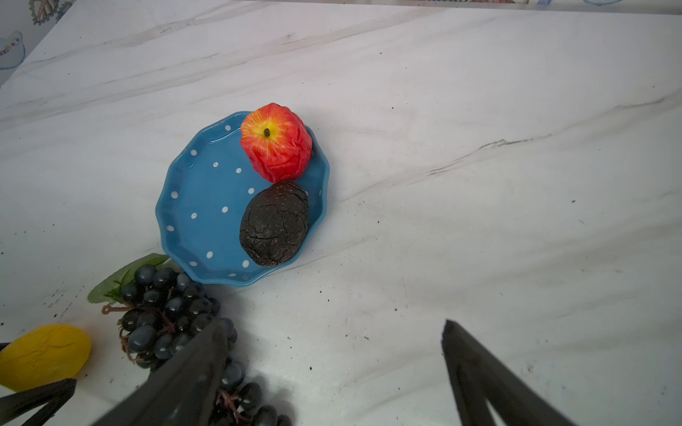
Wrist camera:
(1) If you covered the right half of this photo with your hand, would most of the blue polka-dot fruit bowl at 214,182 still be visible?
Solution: Yes
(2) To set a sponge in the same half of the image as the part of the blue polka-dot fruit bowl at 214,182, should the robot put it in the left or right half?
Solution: Left
